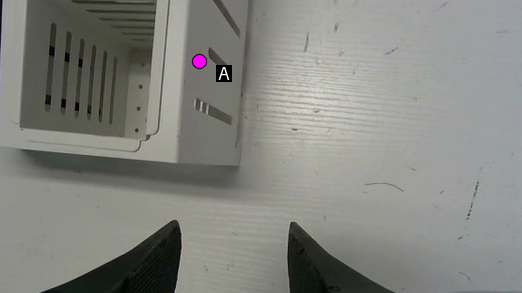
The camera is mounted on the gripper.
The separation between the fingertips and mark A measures 9.6 centimeters.
